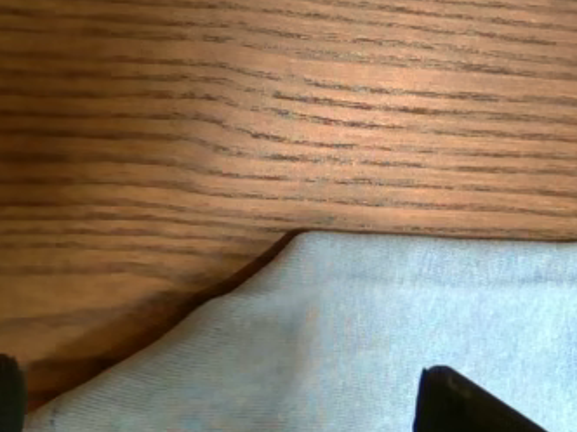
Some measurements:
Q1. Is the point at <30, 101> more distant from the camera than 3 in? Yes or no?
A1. yes

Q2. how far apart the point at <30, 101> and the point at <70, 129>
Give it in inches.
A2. They're about 0.4 in apart.

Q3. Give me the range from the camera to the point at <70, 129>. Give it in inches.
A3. About 5.0 in.

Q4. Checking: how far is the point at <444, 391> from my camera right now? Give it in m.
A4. About 0.091 m from the camera.

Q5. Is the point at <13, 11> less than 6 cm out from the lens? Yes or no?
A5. no

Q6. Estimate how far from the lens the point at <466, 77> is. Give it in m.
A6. I'd say 0.139 m.

